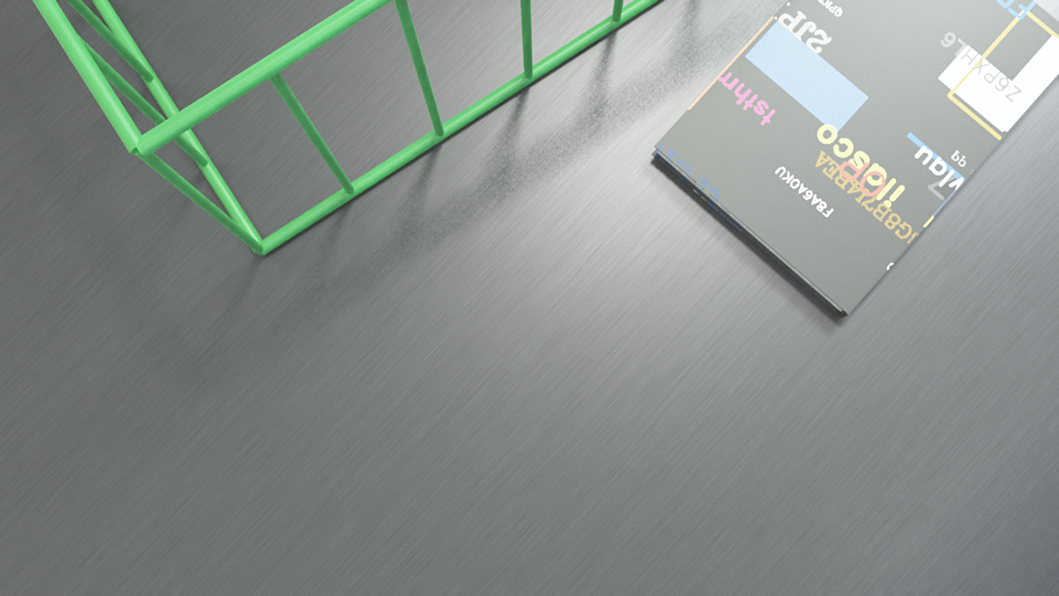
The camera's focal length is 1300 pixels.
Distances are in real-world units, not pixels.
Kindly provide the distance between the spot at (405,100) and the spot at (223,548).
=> 23.0 centimetres
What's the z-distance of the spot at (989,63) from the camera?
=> 61.9 centimetres
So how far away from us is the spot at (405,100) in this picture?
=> 63.5 centimetres
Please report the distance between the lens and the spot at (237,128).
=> 63.5 centimetres
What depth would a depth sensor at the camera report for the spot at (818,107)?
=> 61.7 centimetres
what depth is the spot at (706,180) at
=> 61.3 centimetres
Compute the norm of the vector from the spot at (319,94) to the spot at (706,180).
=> 19.2 centimetres
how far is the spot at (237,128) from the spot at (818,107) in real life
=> 28.0 centimetres
